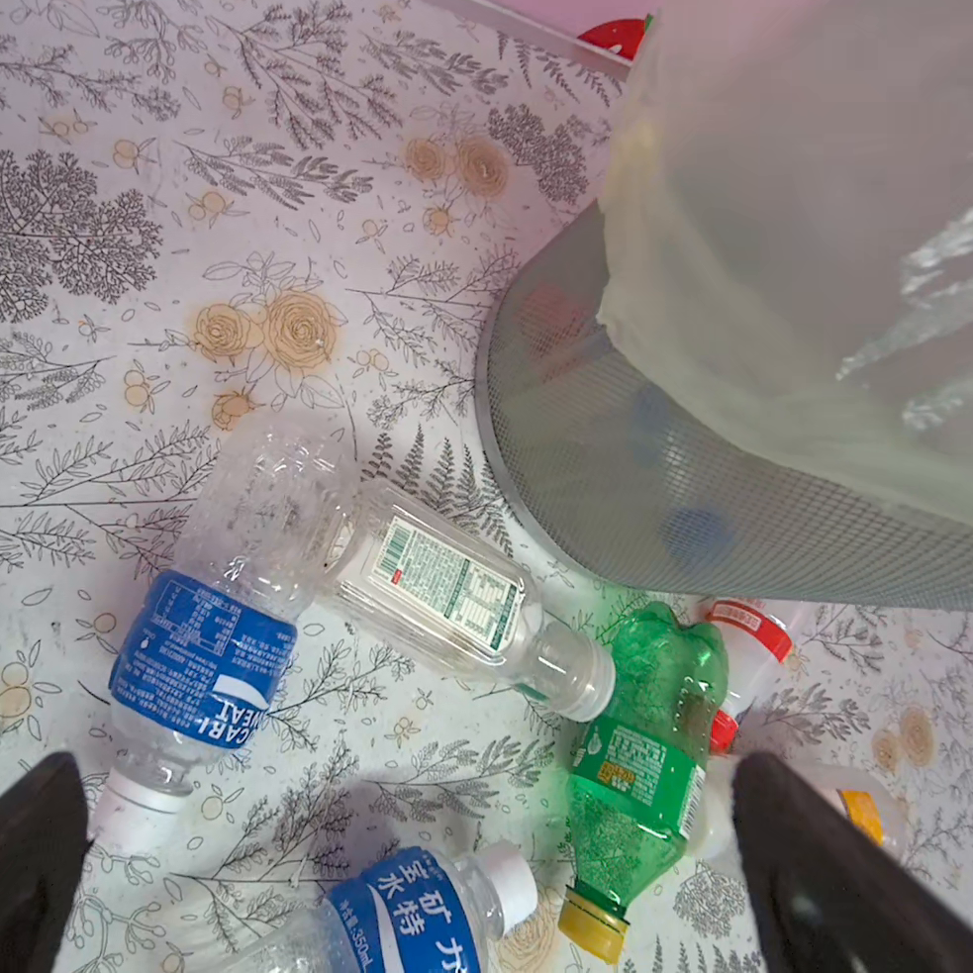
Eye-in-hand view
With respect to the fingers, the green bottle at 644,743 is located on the right.
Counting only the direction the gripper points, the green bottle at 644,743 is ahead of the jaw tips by 16.7 centimetres.
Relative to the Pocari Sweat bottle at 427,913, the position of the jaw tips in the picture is higher.
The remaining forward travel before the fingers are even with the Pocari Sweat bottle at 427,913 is 9.4 centimetres.
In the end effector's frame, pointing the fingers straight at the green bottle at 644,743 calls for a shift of 11.8 centimetres right and 20.4 centimetres down.
